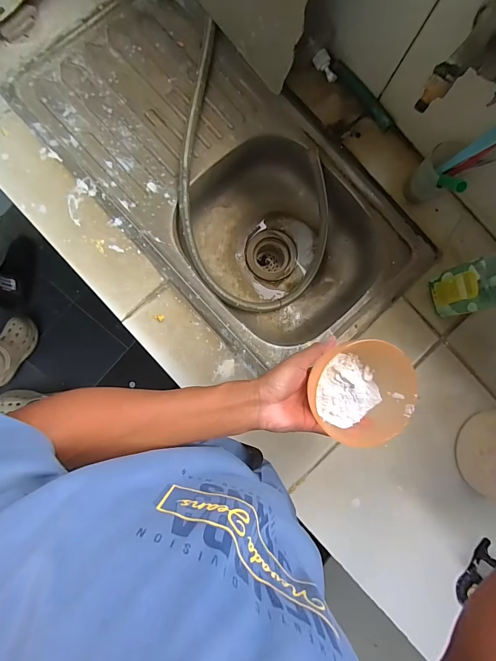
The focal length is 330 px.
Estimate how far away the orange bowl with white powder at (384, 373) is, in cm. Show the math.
Opposite edges: (307, 393), (417, 393)
Real size ≈ 13.2 cm
Size in the image = 417 − 307 = 110 px
Distance = focal length × real size ÷ size in the image = 330 × 13.2 ÷ 110 = 39.6 cm
